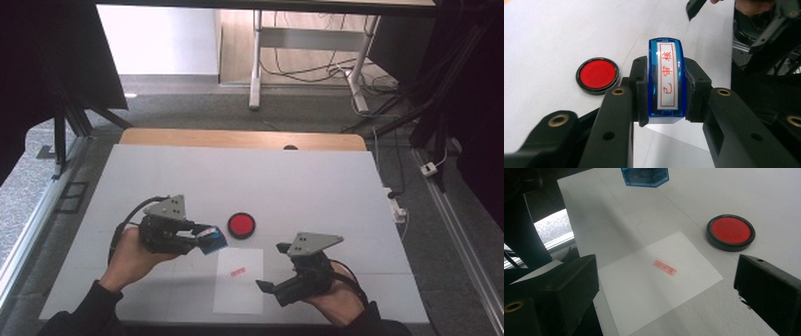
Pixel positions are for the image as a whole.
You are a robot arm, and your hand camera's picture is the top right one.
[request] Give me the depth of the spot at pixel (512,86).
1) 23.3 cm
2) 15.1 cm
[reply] 1
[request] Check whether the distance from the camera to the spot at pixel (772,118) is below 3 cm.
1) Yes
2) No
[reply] 2
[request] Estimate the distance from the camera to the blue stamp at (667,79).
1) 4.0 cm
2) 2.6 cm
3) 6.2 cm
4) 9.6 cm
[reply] 4
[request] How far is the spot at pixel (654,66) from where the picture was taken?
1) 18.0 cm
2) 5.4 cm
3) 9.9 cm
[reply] 3
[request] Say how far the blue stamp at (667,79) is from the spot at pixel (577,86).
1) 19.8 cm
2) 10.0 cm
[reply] 1
